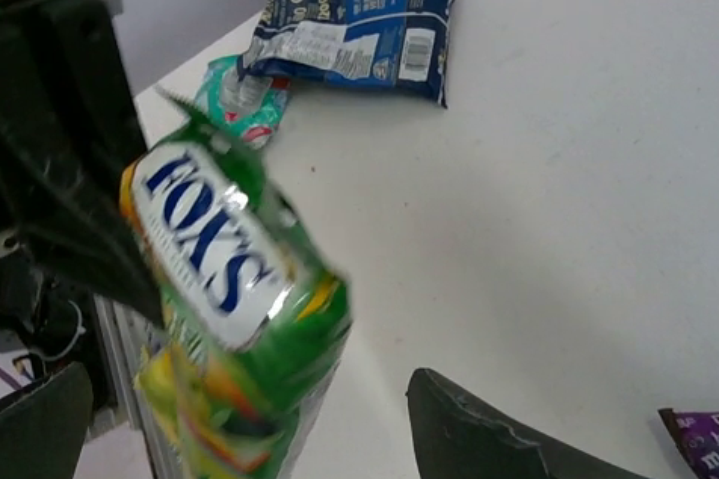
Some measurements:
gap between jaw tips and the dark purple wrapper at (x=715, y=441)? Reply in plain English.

Distance from the fingertips to the dark purple wrapper at (x=715, y=441): 329 mm.

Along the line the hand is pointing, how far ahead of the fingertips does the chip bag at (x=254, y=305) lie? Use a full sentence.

Projected onto the approach axis, the distance from the fingertips to the chip bag at (x=254, y=305) comes to 22 mm.

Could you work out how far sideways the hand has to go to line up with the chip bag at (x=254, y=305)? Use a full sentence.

Relative to the jaws, the side-to-side position of the chip bag at (x=254, y=305) is 1 mm to the right.

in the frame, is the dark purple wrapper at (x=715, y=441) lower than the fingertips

Yes.

